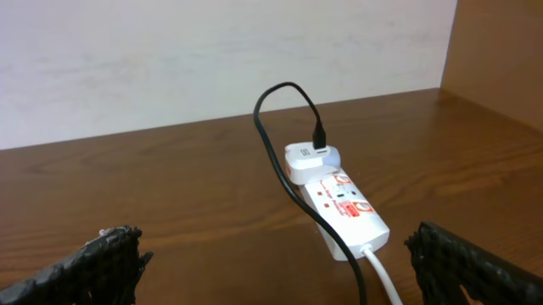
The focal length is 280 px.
Input: Are you pointing at the white adapter at pixel x=311, y=163 closely enough that the miss is under 4.1 centimeters? Write 1 for yes and 0 for no.
Output: 0
Input: Along the line the hand is pointing, how far ahead of the fingertips does the white adapter at pixel x=311, y=163 lie?
Output: about 23 centimeters
